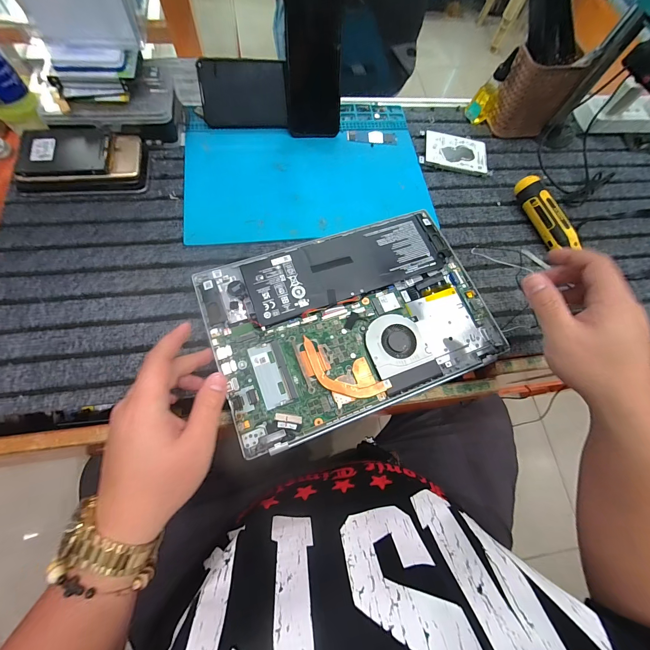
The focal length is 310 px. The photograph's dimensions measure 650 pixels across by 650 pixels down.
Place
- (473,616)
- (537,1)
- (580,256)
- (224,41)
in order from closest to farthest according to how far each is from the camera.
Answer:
(473,616) < (580,256) < (537,1) < (224,41)

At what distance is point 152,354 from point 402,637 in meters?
0.288

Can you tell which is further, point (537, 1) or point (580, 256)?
point (537, 1)

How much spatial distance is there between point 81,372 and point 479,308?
46.1 cm

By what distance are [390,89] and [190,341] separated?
0.542 metres

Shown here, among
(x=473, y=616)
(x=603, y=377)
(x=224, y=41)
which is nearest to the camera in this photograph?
(x=473, y=616)

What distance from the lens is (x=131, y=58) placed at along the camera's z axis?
38.4 cm

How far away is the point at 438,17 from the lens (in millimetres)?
1991

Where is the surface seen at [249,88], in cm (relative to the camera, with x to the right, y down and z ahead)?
(-10.8, -33.7, 44.4)

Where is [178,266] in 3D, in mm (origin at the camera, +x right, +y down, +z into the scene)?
(-181, -73, 385)

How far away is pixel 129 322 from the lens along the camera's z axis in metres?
0.355

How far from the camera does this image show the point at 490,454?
50.7 cm

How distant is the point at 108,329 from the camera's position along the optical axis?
0.350 meters

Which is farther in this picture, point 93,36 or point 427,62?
point 427,62

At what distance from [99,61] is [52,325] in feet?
1.033

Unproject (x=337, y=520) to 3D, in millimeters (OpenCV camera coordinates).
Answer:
(13, 213, 339)

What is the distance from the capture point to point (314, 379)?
0.341 metres

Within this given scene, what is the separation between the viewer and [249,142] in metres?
0.462

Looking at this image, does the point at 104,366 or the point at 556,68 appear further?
the point at 556,68

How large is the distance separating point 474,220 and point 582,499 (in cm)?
35.7

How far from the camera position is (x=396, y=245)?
1.331 feet

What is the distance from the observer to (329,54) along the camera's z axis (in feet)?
1.338

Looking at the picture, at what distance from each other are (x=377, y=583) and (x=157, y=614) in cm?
30.2
